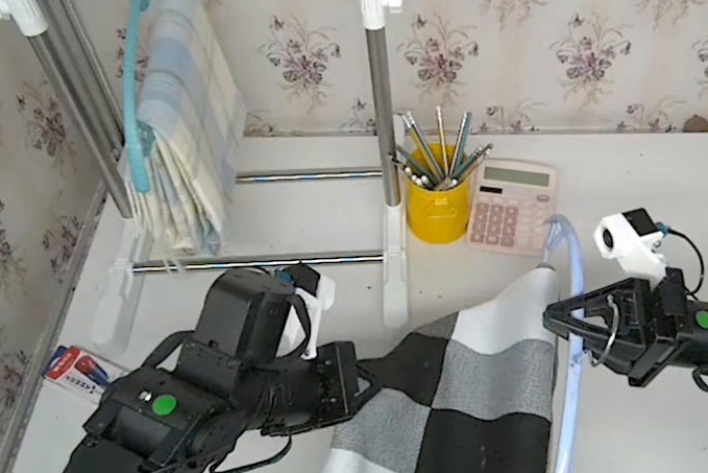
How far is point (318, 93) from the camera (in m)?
1.216
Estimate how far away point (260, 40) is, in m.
1.150
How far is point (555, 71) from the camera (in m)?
1.191
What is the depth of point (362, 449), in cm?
69.8
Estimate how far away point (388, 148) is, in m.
0.982
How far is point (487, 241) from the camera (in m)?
1.086
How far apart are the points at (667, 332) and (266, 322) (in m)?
0.306
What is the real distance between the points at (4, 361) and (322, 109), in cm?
57.1
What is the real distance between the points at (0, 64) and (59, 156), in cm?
19.9
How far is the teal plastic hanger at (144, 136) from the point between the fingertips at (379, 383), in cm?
34.5
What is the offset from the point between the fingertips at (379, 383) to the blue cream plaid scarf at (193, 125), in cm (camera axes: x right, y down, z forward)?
-21.7, -26.3, 10.2
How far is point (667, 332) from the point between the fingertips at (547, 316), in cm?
9.6
